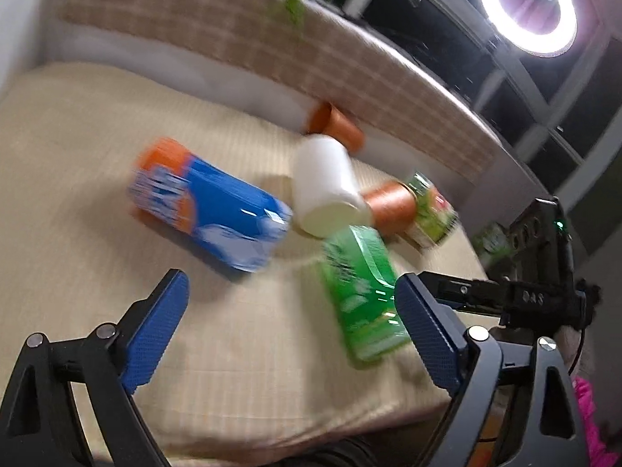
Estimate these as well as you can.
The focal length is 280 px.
Between the blue cup seen at [206, 210] and the checked backrest seen at [242, 16], the lens is nearest to the blue cup.
The width of the blue cup seen at [206, 210] is 6 cm.
A string stretched from the green cup seen at [360, 288] to the blue cup seen at [206, 210] would measure 14 cm.
